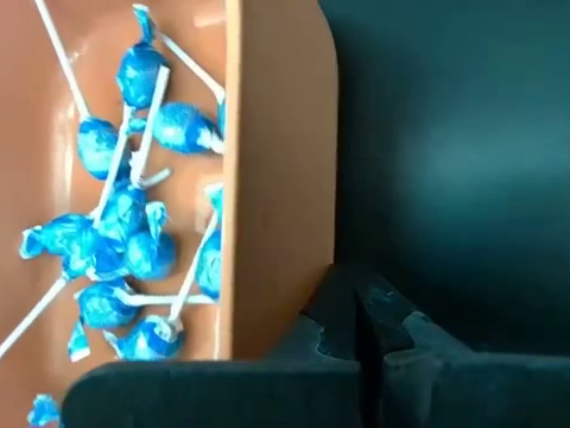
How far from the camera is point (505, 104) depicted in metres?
0.110

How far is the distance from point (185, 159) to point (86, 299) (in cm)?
7.6

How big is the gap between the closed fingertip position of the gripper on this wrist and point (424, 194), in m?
0.041

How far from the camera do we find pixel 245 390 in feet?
0.119

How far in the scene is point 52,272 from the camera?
0.689 feet

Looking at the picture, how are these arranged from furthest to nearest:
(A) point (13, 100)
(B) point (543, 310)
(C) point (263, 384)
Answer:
(A) point (13, 100) → (B) point (543, 310) → (C) point (263, 384)

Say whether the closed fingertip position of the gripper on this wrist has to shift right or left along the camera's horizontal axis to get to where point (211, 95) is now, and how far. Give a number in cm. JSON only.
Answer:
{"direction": "left", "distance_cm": 4.7}

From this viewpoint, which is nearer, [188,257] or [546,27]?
[546,27]

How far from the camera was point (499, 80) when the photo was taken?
111 millimetres

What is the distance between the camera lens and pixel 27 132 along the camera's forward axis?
0.647 ft

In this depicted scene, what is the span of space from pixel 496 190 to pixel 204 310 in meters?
0.120

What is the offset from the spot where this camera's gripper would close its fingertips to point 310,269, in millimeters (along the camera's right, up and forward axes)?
(-9, 5, -11)

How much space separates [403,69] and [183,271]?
0.120 meters

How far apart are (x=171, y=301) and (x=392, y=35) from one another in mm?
137

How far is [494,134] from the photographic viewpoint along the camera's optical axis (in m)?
0.112

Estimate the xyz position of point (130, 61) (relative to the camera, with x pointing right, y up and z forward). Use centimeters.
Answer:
(-6.5, 6.4, 16.6)

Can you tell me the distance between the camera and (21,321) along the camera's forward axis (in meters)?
0.199

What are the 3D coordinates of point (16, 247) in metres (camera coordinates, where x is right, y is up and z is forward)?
(-0.133, -0.017, 0.197)

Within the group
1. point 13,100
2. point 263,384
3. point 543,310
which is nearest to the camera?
point 263,384

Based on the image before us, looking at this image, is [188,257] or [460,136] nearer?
[460,136]

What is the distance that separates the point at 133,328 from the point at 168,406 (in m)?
0.152

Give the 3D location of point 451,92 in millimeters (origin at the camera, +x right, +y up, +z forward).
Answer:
(52, 38, 118)

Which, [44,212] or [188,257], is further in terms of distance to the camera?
[44,212]

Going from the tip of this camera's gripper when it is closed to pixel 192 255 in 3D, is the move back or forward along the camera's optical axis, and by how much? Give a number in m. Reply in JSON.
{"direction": "forward", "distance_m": 0.060}

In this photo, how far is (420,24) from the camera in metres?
0.122

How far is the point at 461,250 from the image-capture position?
0.382ft

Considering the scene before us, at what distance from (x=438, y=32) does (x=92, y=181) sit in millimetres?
173
